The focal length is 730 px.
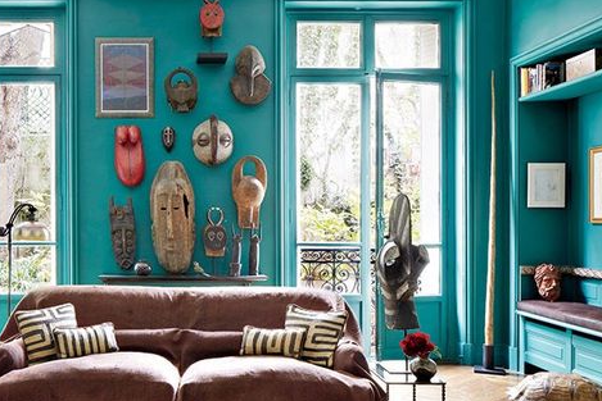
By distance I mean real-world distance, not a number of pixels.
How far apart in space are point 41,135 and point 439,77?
3.49 meters

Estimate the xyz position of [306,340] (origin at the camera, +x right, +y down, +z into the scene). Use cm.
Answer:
(3, 78, 412)

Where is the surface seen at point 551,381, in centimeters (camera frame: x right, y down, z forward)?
(147, 106, 444)

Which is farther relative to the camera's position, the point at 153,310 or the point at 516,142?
the point at 516,142

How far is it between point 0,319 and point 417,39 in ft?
14.3

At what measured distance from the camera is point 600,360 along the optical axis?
4.87m

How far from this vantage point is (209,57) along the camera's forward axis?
5.95 metres

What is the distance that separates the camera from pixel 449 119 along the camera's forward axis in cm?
647

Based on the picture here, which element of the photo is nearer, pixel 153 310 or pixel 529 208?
pixel 153 310

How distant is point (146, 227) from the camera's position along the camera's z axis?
19.7 ft

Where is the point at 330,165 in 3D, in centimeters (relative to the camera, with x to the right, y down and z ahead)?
(25, -30, 636)

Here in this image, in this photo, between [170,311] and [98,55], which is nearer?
[170,311]

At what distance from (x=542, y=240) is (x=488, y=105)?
1203 millimetres

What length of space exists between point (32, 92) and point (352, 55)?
2790 mm

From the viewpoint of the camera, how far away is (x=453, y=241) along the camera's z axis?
649cm

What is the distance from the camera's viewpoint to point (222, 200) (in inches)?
238

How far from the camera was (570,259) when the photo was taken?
5926mm

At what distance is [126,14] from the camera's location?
6.05 m

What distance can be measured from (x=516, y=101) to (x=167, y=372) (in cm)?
369

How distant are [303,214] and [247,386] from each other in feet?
9.09

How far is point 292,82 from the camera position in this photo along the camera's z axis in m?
6.31
